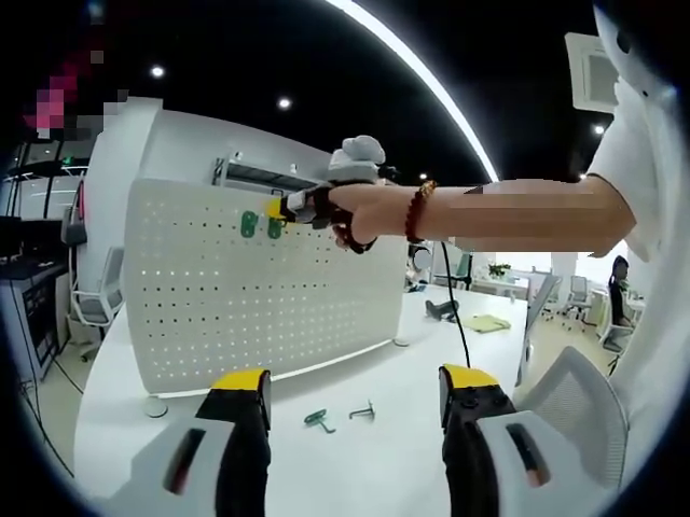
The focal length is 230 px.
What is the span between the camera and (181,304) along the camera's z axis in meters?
0.288

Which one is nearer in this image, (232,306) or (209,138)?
(232,306)

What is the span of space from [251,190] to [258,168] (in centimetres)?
58.0

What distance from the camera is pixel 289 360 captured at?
1.463ft

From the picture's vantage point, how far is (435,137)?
320.8cm

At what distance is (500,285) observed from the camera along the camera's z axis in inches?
112.76

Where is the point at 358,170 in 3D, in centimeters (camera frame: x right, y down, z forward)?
(0.9, -11.8, 27.2)

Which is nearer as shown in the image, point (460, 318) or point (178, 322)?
point (178, 322)

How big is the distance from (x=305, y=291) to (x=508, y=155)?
4454 millimetres

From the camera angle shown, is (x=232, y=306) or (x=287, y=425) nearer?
(x=287, y=425)

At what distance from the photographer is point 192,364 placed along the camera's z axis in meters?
0.300

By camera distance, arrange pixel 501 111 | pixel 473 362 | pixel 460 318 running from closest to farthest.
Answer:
pixel 473 362 < pixel 460 318 < pixel 501 111

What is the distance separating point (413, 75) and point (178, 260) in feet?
9.217

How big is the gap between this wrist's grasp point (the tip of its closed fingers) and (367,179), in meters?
0.217

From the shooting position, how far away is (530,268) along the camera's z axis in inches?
171.06

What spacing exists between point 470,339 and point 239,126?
10.692ft

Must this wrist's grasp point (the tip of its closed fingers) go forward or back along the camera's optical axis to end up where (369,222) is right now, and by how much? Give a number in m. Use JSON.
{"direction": "forward", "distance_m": 0.121}

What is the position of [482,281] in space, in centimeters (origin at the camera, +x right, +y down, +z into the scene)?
(200.7, 27.4, 306.7)

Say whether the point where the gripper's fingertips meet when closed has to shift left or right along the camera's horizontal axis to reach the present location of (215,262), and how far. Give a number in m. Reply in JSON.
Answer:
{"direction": "left", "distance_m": 0.218}

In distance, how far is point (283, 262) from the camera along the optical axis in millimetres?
415

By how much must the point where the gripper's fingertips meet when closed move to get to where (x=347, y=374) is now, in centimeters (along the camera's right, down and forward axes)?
(-0.5, 20.6, 36.2)

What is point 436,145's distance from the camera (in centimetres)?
349.6

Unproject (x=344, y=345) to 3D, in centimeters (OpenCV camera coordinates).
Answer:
(-1.7, 20.8, 55.8)

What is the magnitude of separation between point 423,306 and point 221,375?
3.613 ft

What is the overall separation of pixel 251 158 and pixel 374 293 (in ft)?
9.109

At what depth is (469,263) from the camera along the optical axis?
2.106 m

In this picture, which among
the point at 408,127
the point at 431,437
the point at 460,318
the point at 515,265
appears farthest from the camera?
the point at 515,265
